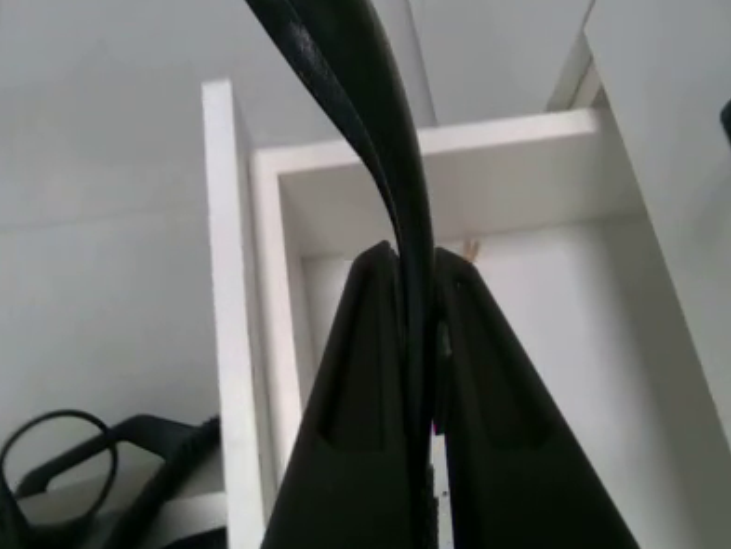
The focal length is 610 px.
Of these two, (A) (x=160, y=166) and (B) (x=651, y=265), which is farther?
(A) (x=160, y=166)

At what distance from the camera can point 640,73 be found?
0.323m

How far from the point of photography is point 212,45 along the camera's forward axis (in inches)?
36.53

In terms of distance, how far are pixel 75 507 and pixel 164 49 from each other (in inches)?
27.03

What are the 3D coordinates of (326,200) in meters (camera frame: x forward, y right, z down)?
(0.404, -0.027, -0.049)

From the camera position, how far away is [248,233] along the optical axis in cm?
32.2

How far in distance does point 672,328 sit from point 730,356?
0.163 meters

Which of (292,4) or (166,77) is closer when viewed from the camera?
(292,4)

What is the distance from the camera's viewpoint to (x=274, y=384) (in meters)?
0.308

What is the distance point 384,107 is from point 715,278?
25.4cm

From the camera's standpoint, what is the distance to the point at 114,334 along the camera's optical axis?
2.564 feet

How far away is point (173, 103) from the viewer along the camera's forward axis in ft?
2.956

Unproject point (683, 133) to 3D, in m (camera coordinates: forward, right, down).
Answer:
(0.291, 0.153, -0.068)

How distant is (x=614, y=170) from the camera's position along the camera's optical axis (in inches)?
16.81

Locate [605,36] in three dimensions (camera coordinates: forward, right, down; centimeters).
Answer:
(35.7, 14.1, -14.0)

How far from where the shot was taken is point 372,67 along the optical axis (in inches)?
3.25

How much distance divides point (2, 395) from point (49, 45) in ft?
1.848

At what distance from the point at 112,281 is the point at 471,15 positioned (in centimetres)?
55.6

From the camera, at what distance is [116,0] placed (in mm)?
989

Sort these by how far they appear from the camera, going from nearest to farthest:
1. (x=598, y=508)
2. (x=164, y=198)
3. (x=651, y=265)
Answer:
1. (x=598, y=508)
2. (x=651, y=265)
3. (x=164, y=198)

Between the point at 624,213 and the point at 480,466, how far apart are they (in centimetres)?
43.1

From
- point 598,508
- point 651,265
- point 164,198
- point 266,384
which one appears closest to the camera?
point 598,508

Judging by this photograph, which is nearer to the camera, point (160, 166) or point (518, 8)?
point (518, 8)
